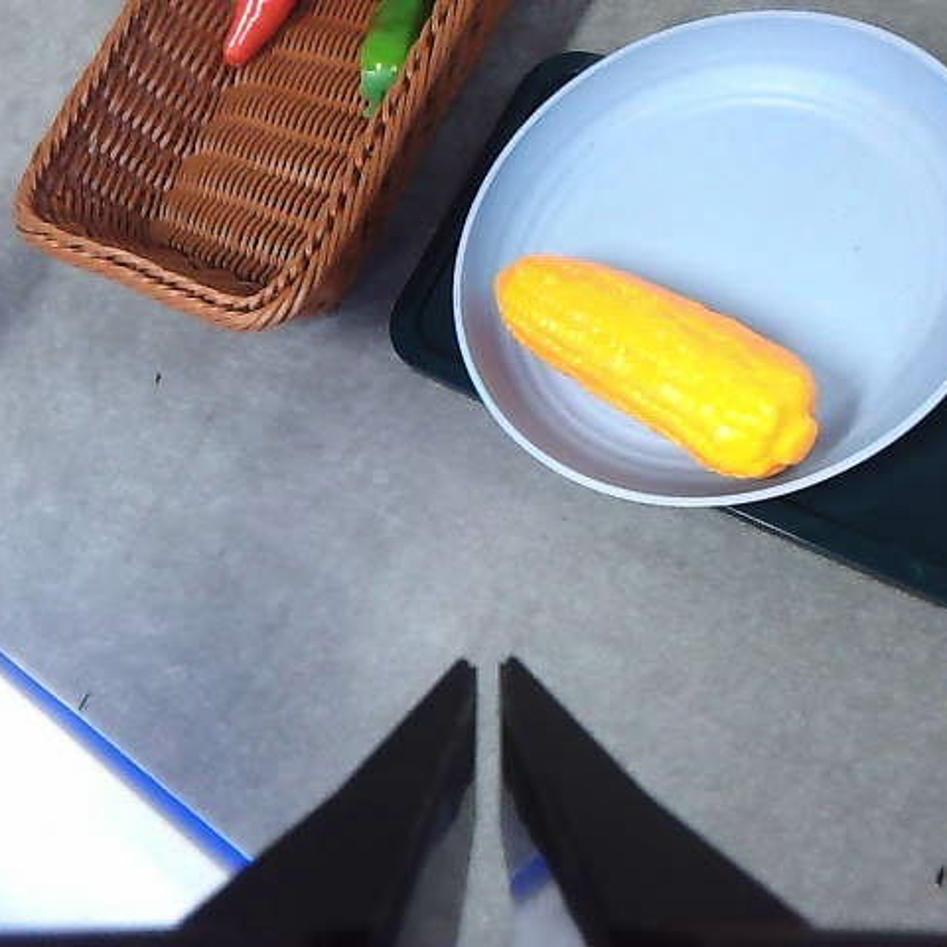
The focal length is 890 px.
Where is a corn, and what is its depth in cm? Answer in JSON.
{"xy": [675, 364], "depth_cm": 29.5}
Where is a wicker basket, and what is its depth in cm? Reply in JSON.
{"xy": [223, 188], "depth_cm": 46.4}
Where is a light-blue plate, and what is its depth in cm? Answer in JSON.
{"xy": [790, 168], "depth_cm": 35.0}
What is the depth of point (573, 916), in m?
0.070
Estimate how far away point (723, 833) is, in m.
0.292
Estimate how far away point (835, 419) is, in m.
0.309
